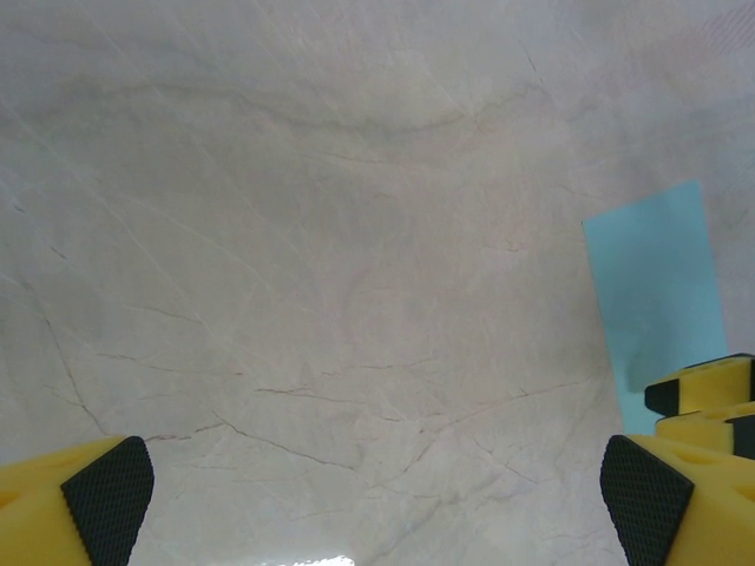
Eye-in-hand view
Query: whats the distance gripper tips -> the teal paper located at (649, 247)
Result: 13.1 in
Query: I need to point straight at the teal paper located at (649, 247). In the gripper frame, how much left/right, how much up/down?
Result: right by 8.2 in, then down by 2.1 in
